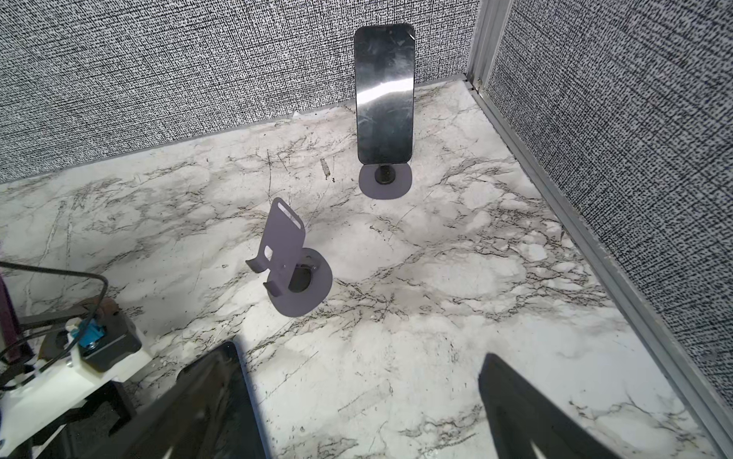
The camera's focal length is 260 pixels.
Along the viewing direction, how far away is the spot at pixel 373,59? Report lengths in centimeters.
30.6cm from the camera.
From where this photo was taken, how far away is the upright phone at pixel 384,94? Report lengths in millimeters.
Estimated at 320mm.
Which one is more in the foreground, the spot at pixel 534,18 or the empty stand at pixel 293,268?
That would be the empty stand at pixel 293,268.
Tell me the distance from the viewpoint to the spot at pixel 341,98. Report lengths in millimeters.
Close to 523mm.
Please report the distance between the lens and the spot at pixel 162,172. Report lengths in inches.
18.7in or so.
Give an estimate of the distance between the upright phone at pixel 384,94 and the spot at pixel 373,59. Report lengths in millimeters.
It comes to 39mm.
